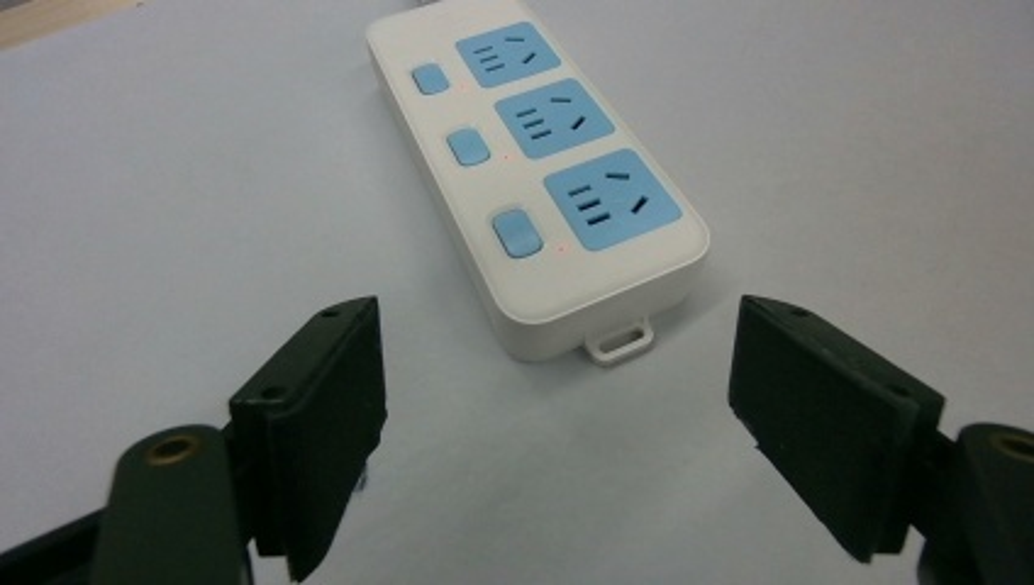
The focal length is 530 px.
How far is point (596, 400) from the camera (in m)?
0.165
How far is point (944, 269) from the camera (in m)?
0.186
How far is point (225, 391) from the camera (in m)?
0.170
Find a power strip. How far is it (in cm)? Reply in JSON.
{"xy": [579, 230], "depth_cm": 16.3}
